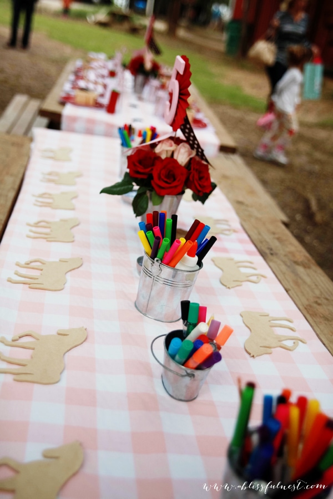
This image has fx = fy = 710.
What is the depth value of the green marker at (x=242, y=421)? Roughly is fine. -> Approx. 699 millimetres.
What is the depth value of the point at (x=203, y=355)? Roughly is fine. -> Approx. 836 millimetres.
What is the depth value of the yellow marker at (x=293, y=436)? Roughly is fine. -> Approx. 696 millimetres.
